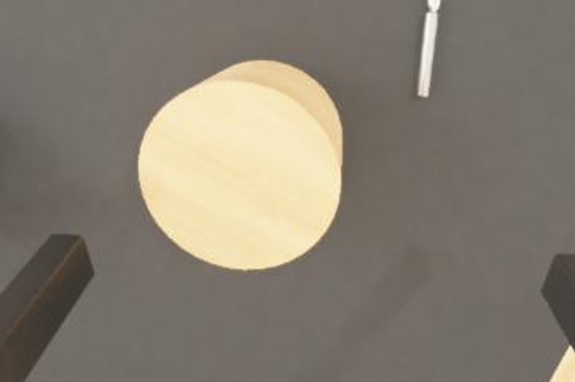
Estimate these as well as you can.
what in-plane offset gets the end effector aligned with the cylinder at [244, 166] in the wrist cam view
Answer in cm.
left by 1.8 cm, up by 1.8 cm
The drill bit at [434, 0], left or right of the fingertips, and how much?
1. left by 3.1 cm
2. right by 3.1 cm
2
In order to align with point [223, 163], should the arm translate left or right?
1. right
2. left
2
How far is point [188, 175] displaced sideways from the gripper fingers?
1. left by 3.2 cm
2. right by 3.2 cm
1
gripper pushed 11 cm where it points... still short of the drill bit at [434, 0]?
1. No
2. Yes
1
